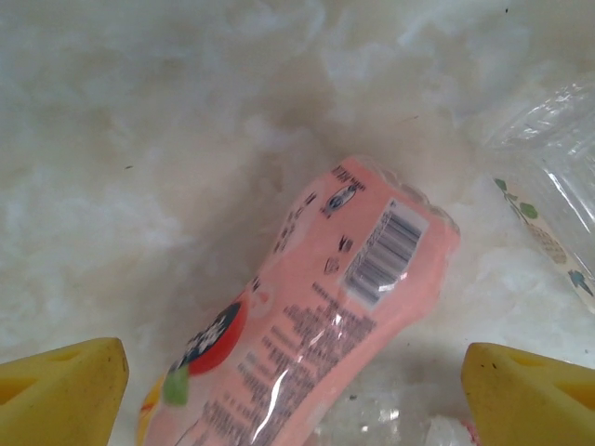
Say the depth of the pink bottle at [344, 308]. (in metres) Just the number.
0.13
I need to know if the spot at [575, 214] is closer than 0.1 m to the camera. Write 1 for yes and 0 for no.
0
I want the one farther from the camera, the spot at [253, 432] or the spot at [159, 360].
spot at [159, 360]
If I drew a straight line from the pink bottle at [344, 308] to the spot at [491, 310], how long would it be in metres? Just the number.
0.10
